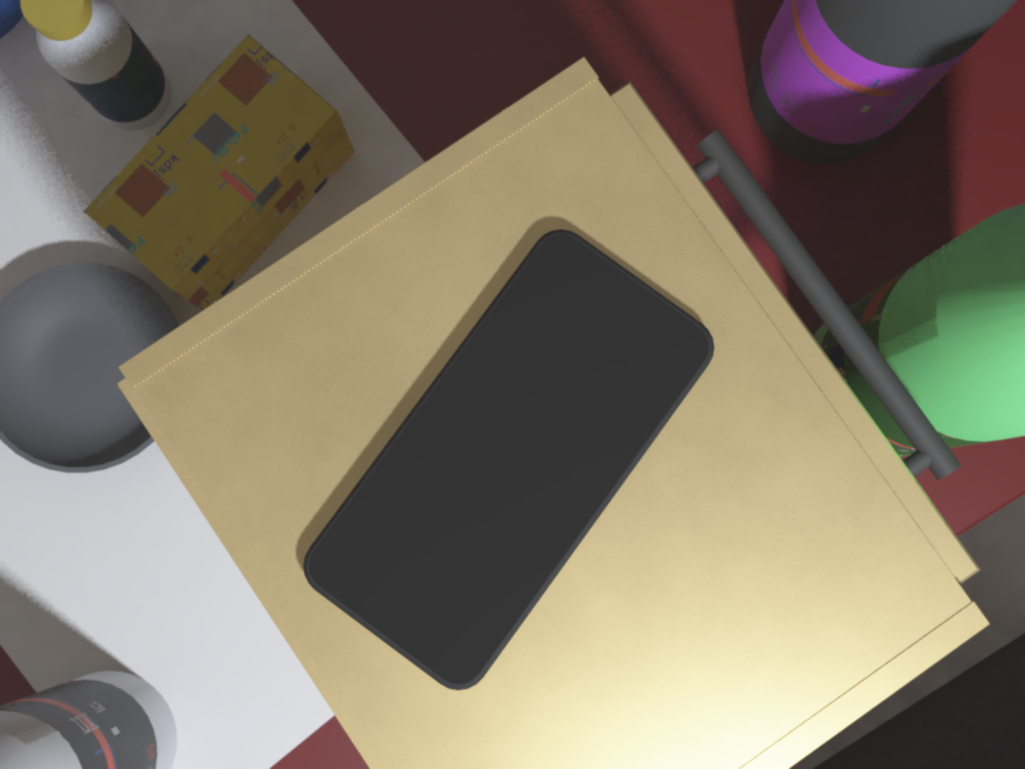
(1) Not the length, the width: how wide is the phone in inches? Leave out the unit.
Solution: 2.8
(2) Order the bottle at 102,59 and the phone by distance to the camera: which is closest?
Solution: phone
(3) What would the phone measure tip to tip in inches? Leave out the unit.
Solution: 5.7
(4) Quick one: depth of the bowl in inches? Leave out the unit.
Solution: 28.2
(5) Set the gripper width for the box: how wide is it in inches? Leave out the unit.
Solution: 4.9
